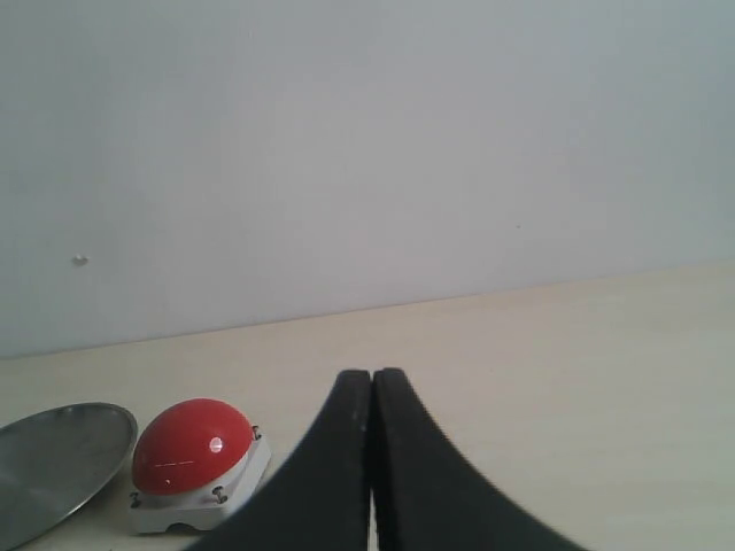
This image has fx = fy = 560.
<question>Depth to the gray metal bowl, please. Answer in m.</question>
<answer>0.521 m</answer>
